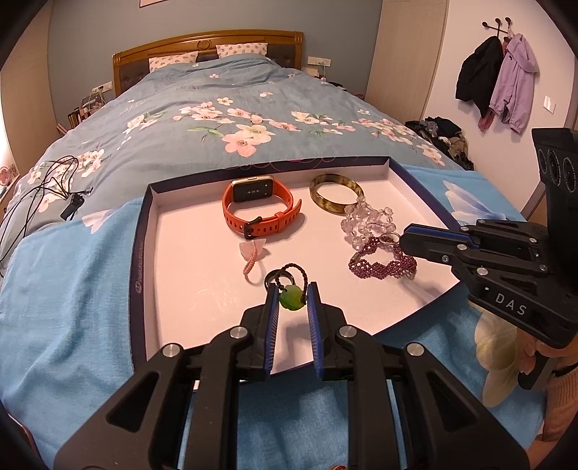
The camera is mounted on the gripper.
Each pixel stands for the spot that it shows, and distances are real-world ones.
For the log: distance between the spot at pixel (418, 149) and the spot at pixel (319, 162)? 594 mm.
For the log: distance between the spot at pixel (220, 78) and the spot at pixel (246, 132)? 1093 mm.
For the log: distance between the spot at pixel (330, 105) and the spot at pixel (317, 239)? 889 mm.
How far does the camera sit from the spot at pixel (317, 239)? 197 mm.
